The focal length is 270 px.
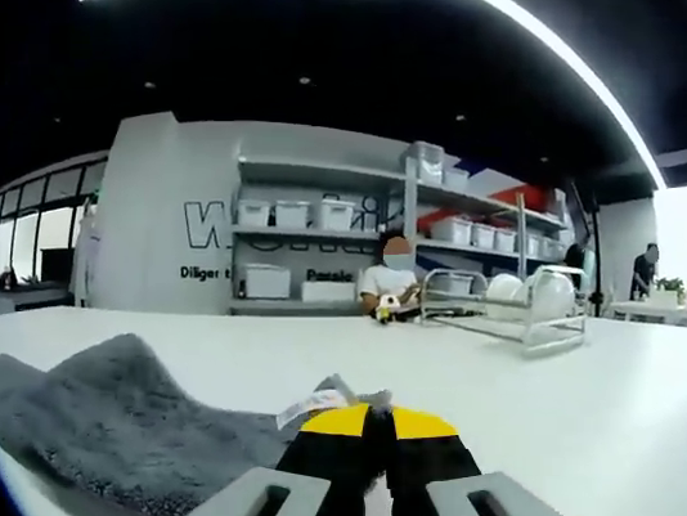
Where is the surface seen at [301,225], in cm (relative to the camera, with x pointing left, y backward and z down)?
(34.3, -220.6, -26.5)

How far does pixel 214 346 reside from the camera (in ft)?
1.606

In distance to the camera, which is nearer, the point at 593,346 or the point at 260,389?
the point at 260,389

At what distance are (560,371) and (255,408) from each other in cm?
44.6

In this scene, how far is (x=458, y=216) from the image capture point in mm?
3185

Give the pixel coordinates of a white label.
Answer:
(310,408)

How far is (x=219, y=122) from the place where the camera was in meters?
2.517

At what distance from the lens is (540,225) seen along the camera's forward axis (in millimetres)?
3245

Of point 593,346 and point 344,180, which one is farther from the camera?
point 344,180

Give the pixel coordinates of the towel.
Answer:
(113, 425)

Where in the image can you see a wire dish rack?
[501, 305]

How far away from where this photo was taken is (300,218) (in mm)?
2199

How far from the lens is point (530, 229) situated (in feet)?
11.085

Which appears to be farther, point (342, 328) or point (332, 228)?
point (332, 228)

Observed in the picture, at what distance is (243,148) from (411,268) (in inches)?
82.38

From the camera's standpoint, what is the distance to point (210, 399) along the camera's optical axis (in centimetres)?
25.4

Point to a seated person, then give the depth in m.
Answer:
(393, 283), 1.793 m

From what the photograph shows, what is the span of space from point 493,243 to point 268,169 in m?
2.375

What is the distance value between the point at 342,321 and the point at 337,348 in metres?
0.395

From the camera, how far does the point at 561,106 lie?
1.958 metres

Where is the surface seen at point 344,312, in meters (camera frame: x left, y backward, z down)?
(-0.004, -2.552, 0.512)
